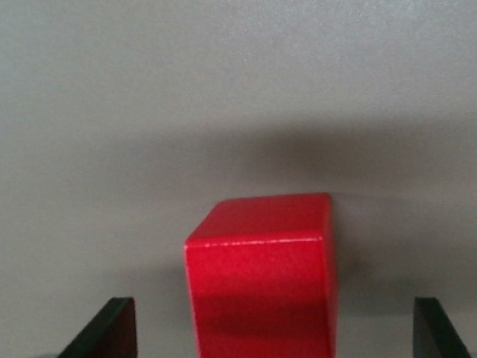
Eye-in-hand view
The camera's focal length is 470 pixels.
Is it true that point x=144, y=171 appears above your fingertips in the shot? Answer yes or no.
Yes
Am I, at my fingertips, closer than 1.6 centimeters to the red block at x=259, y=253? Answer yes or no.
No
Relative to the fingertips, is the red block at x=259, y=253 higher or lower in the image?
Higher
